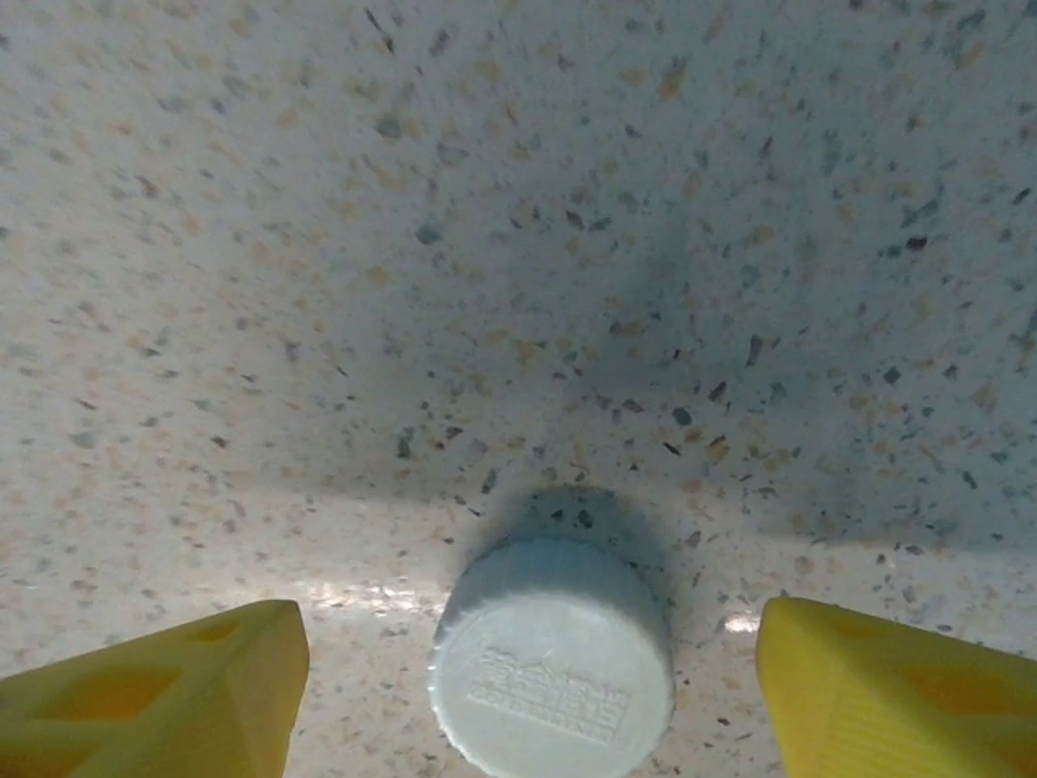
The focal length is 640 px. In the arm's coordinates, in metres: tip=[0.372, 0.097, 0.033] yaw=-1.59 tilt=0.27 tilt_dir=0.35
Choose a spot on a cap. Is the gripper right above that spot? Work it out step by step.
Cap: pixel (553, 673)
Spot straight below the gripper: (534, 606)
Offset right in the image ≈ 0.003 m
Offset up in the image ≈ -0.012 m
Image right, in the arm's axes = (cos(yaw), sin(yaw)) = (cos(-1.59), sin(-1.59)) = (-0.019, -1.000)
Image up, in the arm's axes = (-sin(yaw), cos(yaw)) = (1.000, -0.019)
Move = offset right × image right + offset up × image up = 0.003 × (-0.019, -1.000) + (-0.012) × (1.000, -0.019) = (-0.012, -0.003) m
Goal = tip + move = (0.372, 0.097) + (-0.012, -0.003) = (0.360, 0.094) m
Length of the move = √((-0.012)² + (-0.003)²) = 0.012 m
Lined up (within 0.02 m)? 0.012 < 0.02, so yes
